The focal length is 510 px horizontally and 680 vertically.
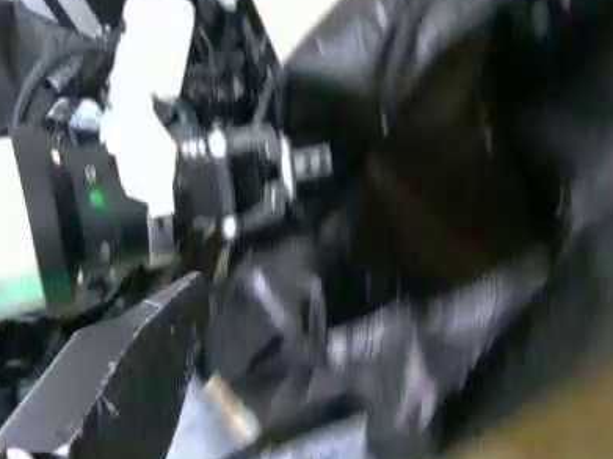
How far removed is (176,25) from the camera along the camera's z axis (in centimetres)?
28.0

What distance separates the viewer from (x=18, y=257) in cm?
23.6

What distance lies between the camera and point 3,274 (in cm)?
23.5

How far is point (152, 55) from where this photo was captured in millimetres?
276

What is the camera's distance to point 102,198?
0.841ft

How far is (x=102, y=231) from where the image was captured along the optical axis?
0.839ft

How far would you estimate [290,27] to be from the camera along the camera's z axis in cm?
80.6

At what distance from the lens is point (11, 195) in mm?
234
